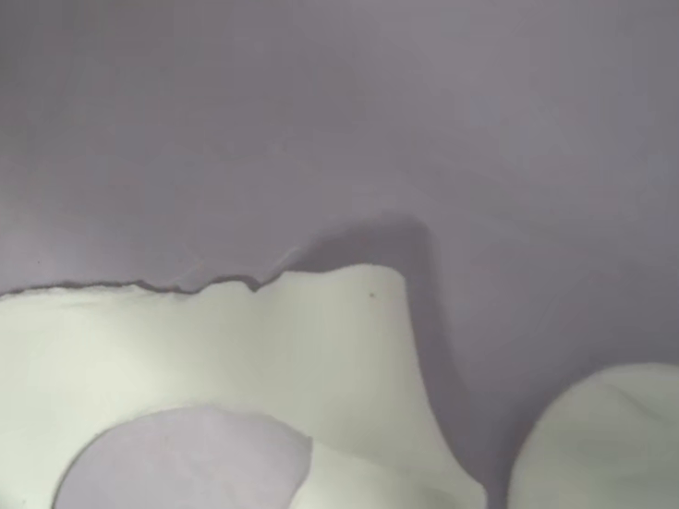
Point column 1, row 305 has a depth from the camera of 17.0 centimetres.
The distance from the camera to point column 655, row 413 is 15.1 centimetres.
Along the camera's viewing axis, point column 365, row 177 is 16.2 centimetres out.
The direct distance between point column 316, row 439 and point column 225, row 381 works out to 2.7 centimetres.
In camera coordinates, point column 225, row 381 has a depth of 16.2 centimetres.
